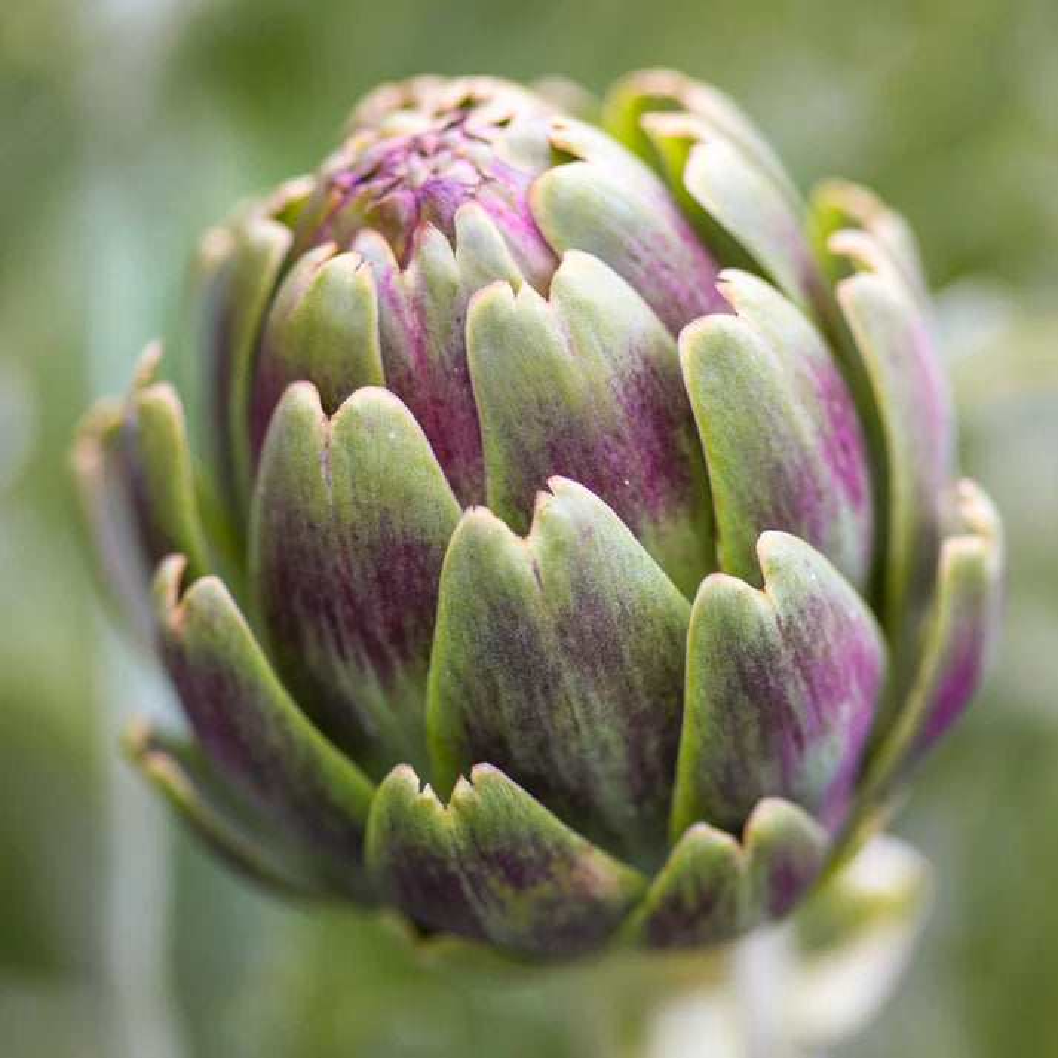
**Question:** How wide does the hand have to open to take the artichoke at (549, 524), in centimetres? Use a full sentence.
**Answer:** The estimated width of the artichoke at (549, 524) is 8.8 centimetres.

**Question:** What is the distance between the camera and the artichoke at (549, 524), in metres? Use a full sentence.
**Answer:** In this image, the depth of the artichoke at (549, 524) is roughly 0.235 metres.

